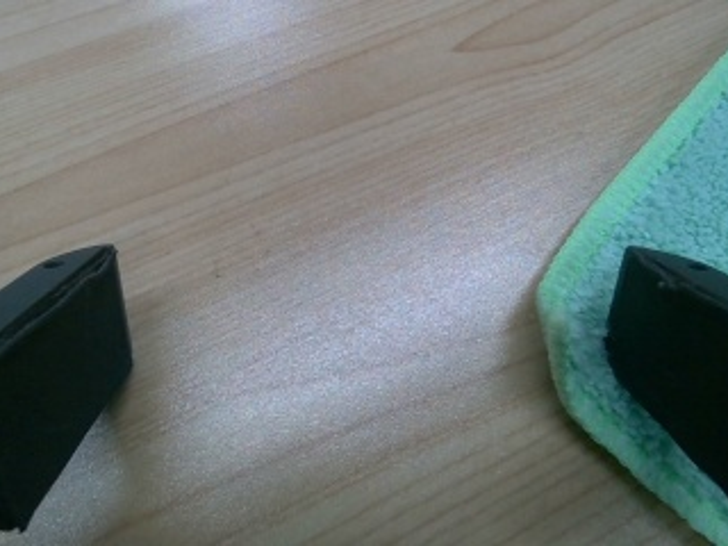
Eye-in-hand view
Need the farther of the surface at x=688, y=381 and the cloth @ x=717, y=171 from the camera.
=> The cloth @ x=717, y=171.
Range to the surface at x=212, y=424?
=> 9.0 cm.
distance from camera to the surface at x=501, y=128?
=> 12.2 cm.
